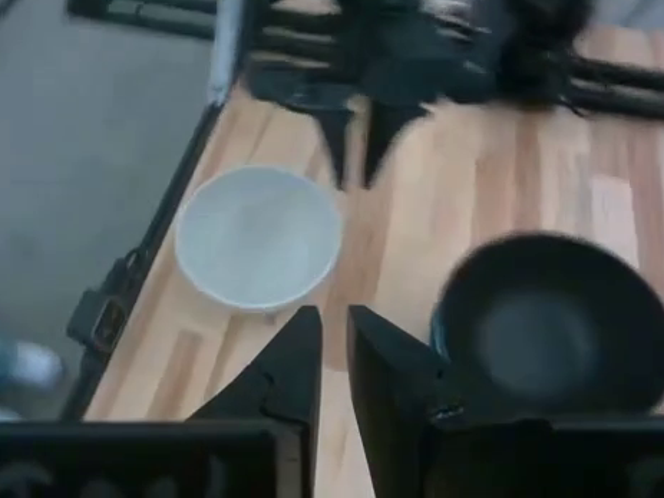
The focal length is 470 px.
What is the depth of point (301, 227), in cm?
47.2
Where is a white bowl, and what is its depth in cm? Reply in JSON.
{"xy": [258, 240], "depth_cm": 49.3}
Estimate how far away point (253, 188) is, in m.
0.47
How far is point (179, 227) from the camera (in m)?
0.42
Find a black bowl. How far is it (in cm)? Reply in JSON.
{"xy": [554, 327], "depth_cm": 37.3}
